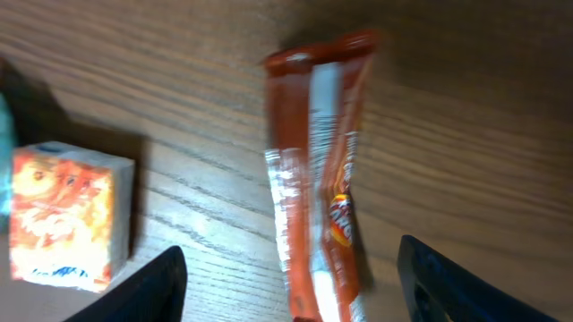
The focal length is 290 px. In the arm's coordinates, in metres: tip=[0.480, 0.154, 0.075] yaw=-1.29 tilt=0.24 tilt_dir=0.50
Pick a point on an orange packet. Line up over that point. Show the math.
Orange packet: at (72, 180)
Spot straight below the gripper: (290, 201)
Gap right in the picture ≈ -0.114 m
Gap up in the picture ≈ 0.013 m
Picture right, in the arm's axes = (cos(yaw), sin(yaw)) = (cos(-1.29), sin(-1.29)) = (0.277, -0.961)
Picture up, in the arm's axes = (-sin(yaw), cos(yaw)) = (0.961, 0.277)
Move = gap right · picture right + gap up · picture up = -0.114 · (0.277, -0.961) + 0.013 · (0.961, 0.277) = (-0.019, 0.113) m
Target = tip + move = (0.480, 0.154) + (-0.019, 0.113) = (0.461, 0.267) m
Length of the move = √((-0.019)² + 0.113²) = 0.115 m
Lined up before the move (within 0.02 m)? 0.115 ≥ 0.02, so no
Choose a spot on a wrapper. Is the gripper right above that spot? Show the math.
Wrapper: at (317, 72)
Spot straight below the gripper: (290, 201)
Gap right in the picture ≈ 0.012 m
Gap up in the picture ≈ 0.067 m
Picture right, in the arm's axes = (cos(yaw), sin(yaw)) = (cos(-1.29), sin(-1.29)) = (0.277, -0.961)
Picture up, in the arm's axes = (-sin(yaw), cos(yaw)) = (0.961, 0.277)
Move = gap right · picture right + gap up · picture up = 0.012 · (0.277, -0.961) + 0.067 · (0.961, 0.277) = (0.068, 0.007) m
Target = tip + move = (0.480, 0.154) + (0.068, 0.007) = (0.548, 0.161) m
Length of the move = √(0.068² + 0.007²) = 0.068 m
Lined up (within 0.02 m)? 0.068 ≥ 0.02, so no
